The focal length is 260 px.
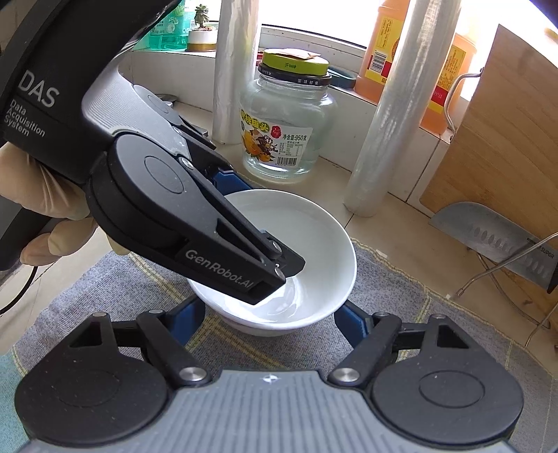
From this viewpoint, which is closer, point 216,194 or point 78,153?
point 78,153

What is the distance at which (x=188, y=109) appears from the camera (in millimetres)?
434

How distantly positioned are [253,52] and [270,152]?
0.459ft

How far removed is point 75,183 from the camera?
6.7 centimetres

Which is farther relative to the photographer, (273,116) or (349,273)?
(273,116)

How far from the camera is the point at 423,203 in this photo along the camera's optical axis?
23.6cm

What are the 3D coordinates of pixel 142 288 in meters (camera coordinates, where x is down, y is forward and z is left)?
(0.041, 0.195, 0.105)

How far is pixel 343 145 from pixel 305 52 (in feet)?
0.48

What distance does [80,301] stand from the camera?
172 millimetres

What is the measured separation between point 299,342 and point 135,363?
5.81 inches

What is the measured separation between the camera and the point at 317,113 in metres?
0.25

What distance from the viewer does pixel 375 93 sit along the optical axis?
0.28 m

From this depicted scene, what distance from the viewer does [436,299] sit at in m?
0.23

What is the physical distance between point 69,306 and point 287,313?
0.18 m

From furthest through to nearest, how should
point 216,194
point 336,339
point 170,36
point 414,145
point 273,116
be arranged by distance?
point 170,36, point 414,145, point 273,116, point 336,339, point 216,194

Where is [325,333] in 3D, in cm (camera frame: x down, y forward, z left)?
(7.4, 19.0, -4.4)

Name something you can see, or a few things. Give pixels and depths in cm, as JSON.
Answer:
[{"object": "grey checked cloth", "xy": [417, 313], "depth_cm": 21.1}]

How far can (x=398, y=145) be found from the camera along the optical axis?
22.3cm
